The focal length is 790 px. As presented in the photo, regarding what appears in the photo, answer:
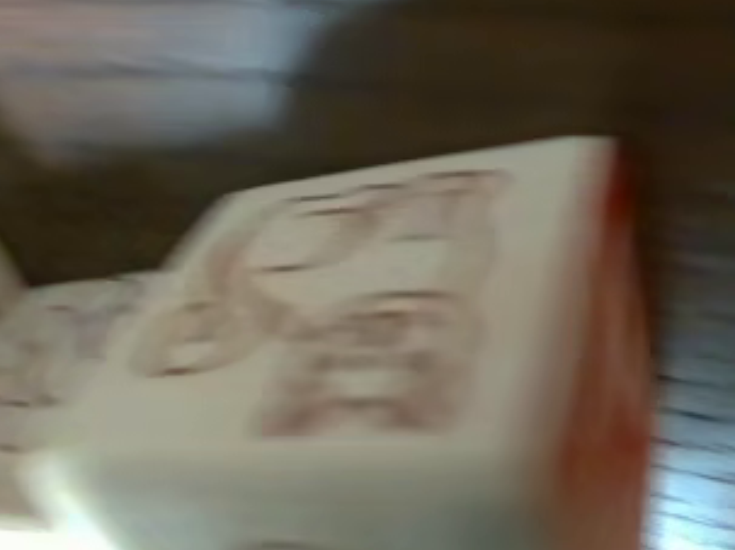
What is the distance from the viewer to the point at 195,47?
0.196 feet

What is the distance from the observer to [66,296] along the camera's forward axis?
7.9cm

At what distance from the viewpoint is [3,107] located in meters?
0.07

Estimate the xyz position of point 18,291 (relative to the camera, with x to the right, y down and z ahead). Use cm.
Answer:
(-3.5, 0.2, 8.2)

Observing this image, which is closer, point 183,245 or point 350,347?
point 350,347

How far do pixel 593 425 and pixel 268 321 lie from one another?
0.067ft

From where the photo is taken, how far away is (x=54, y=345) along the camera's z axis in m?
0.07

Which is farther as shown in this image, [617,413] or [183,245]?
[183,245]

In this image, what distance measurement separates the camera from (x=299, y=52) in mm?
57

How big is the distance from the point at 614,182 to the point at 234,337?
0.03m

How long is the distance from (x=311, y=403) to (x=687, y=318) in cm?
3.4

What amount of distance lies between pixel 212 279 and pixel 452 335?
0.02m

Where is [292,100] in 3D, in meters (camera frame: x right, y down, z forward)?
(-0.005, -0.013, 0.060)

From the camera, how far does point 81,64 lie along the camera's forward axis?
2.52 inches

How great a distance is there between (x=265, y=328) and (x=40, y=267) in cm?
4.2

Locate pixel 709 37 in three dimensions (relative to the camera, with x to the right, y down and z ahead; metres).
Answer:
(0.021, -0.014, 0.048)

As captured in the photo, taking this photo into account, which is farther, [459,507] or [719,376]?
[719,376]

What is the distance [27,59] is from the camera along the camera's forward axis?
0.07 meters

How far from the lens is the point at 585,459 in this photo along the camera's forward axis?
4.2 cm

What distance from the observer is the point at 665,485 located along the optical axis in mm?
72
